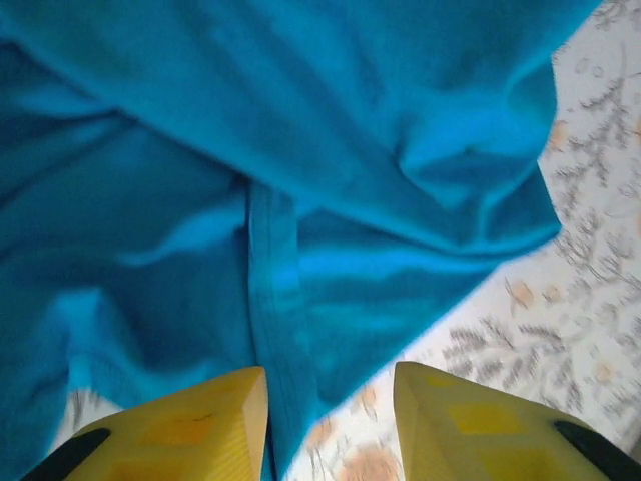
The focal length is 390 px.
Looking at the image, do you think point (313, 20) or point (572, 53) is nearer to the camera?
point (313, 20)

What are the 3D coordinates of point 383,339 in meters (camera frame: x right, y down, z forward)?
(0.028, 0.046, 0.184)

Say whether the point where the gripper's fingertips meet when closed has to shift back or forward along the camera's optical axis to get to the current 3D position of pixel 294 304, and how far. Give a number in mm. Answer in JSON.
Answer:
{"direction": "forward", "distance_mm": 82}

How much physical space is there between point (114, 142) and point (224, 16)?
0.222 ft

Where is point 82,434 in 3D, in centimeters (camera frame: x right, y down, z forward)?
(-4.0, 3.2, 6.4)

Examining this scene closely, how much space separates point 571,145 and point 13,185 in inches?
10.52

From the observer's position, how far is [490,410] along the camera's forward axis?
0.232 ft

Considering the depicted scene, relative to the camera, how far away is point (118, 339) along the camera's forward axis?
6.14 inches

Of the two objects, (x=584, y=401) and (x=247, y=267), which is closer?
(x=247, y=267)

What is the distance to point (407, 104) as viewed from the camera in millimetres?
160

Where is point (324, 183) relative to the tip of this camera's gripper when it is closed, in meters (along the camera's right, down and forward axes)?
(-0.002, -0.058, 0.066)

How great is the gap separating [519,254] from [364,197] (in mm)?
85

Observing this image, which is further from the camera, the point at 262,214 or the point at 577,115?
the point at 577,115

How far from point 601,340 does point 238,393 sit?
0.22 m

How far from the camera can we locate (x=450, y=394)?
0.242 ft

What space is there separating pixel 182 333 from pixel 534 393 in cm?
18.0

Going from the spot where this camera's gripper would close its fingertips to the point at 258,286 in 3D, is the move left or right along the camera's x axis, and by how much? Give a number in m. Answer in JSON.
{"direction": "left", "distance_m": 0.031}

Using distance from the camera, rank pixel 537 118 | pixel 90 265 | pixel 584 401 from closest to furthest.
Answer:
pixel 90 265 → pixel 537 118 → pixel 584 401

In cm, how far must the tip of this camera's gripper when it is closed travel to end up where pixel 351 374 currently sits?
9.2

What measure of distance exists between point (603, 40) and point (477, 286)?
16.3cm

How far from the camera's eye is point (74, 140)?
156mm

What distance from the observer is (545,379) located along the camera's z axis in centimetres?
20.5

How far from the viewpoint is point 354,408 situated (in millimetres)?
183

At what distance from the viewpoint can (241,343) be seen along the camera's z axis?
0.17m

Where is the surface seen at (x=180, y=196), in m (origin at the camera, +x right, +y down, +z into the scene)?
(-0.061, -0.019, 0.165)

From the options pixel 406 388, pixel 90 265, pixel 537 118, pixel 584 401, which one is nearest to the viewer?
pixel 406 388

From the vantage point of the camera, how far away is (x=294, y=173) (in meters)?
0.16
